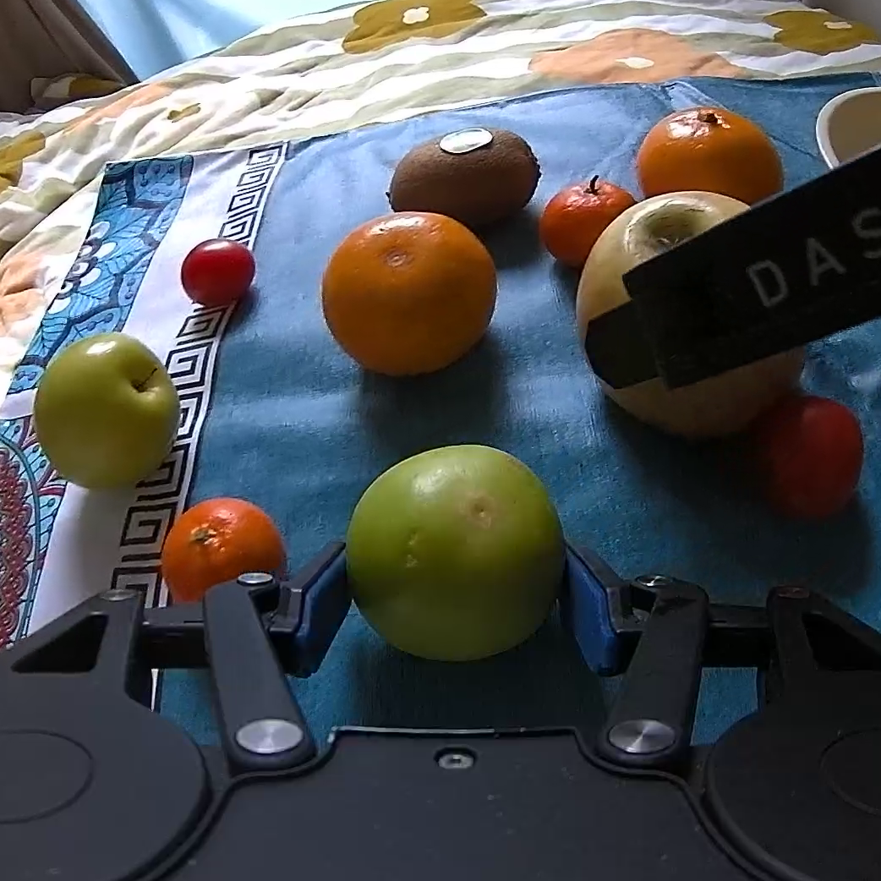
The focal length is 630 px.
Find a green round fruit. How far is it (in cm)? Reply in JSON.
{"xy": [455, 549], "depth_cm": 11.9}
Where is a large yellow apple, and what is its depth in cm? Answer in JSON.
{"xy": [722, 403], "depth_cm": 16.1}
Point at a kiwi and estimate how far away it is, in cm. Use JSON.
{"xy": [473, 175], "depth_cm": 25.1}
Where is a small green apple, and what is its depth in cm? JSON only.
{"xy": [107, 403], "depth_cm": 18.7}
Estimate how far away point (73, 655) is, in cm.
8.2
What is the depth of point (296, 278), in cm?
27.2
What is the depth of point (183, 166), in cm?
36.0
